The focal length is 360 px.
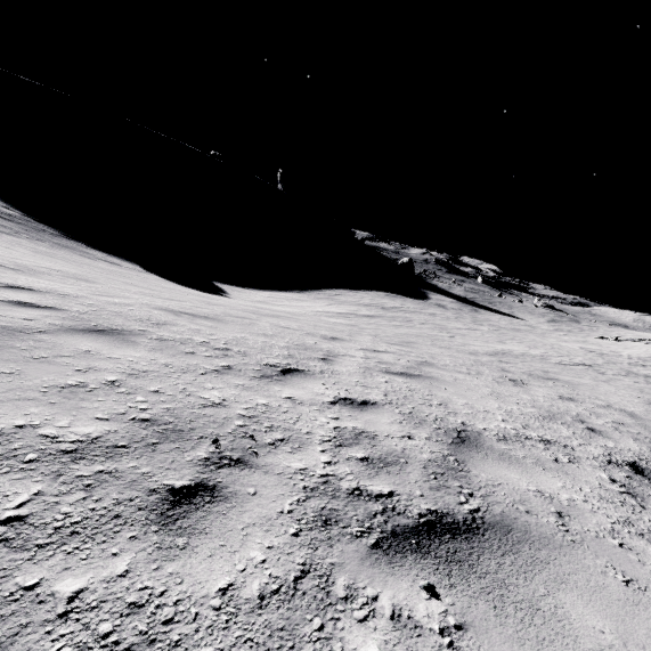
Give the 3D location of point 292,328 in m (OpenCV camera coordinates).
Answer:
(-0.74, 0.10, 8.35)

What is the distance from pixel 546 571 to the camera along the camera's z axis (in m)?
1.92

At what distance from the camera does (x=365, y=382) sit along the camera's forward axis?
494 centimetres

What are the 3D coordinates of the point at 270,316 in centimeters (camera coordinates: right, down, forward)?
(-163, -25, 1101)

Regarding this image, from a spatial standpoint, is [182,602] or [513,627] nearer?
[182,602]

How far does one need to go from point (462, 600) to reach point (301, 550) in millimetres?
748

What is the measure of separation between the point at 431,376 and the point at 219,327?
3773mm

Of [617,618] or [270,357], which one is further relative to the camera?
[270,357]

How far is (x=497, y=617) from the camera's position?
1.55 meters

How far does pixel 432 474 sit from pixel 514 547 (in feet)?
2.38

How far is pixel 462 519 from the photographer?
2225 millimetres

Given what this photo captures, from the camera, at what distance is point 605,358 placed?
2147 cm

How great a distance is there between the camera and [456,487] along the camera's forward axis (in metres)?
2.61

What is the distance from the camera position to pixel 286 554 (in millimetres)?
1623

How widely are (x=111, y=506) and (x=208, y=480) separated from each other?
48cm

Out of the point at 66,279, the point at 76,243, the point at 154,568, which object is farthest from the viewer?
the point at 76,243

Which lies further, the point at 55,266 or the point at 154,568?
the point at 55,266

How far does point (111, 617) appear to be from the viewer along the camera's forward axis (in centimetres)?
119

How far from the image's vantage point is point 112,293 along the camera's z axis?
7293mm

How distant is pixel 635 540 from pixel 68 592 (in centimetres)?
331

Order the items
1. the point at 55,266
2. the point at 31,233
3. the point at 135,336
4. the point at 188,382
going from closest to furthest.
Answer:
the point at 188,382, the point at 135,336, the point at 55,266, the point at 31,233

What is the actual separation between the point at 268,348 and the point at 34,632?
15.0ft

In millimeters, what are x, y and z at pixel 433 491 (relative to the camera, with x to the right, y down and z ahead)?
(746, 1146, 2470)
